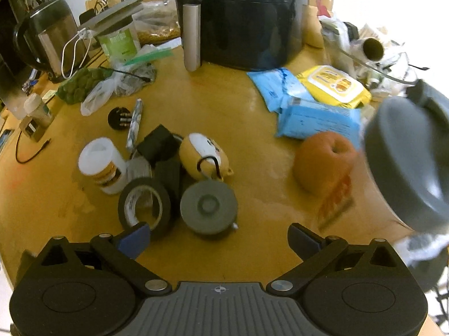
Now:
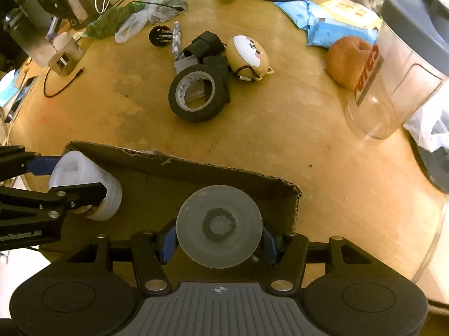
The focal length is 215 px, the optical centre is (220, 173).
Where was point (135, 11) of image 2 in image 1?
[102, 78]
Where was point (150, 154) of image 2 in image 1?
hidden
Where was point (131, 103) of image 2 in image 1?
[86, 200]
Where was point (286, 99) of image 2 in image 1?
[242, 214]
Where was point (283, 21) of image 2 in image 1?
[254, 100]
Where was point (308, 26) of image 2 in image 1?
[280, 109]
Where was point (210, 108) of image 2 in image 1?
[157, 230]
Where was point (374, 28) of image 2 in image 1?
[358, 105]
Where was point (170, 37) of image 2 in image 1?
[129, 121]
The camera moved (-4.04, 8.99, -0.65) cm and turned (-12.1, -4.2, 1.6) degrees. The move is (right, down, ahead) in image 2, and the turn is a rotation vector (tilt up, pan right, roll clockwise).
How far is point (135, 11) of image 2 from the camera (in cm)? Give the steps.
Same point in image 1: (102, 78)
Lens distortion: too large to triangulate
Depth: about 35.3 cm
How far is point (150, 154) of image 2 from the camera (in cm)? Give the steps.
Same point in image 1: hidden, so can't triangulate
Depth: about 17.2 cm
